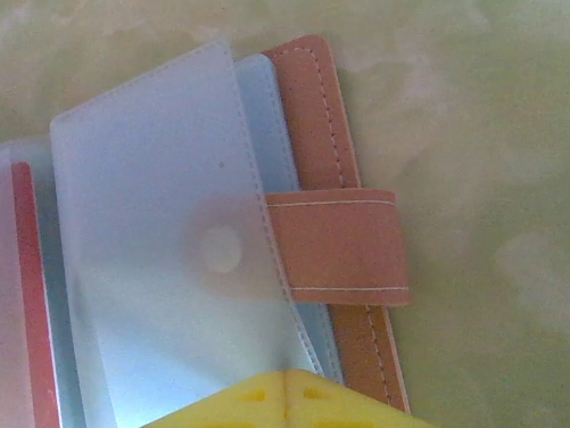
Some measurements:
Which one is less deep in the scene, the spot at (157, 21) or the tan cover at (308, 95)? tan cover at (308, 95)
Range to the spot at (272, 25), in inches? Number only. 4.3
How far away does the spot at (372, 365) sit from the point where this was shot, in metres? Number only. 0.091
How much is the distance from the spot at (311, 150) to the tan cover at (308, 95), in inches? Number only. 0.5
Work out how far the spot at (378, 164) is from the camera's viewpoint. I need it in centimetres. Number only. 9.8
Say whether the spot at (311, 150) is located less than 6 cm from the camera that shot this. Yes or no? No.
